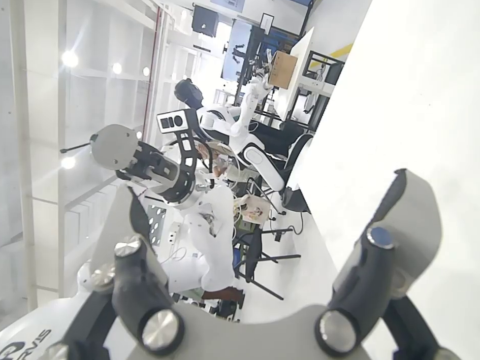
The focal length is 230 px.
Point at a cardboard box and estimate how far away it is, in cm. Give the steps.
Position in the image: (284, 64)
Edge pixels: (276, 85), (286, 54)
Apparent size = sqrt((286 - 276)^2 + (85 - 54)^2) = 33 px
Actual size: about 22.4 cm
Depth = focal length * actual size / apparent size = 230 * 22.4 / 33 = 156.1 cm
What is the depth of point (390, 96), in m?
0.37
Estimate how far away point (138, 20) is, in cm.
429.9
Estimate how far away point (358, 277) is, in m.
0.07
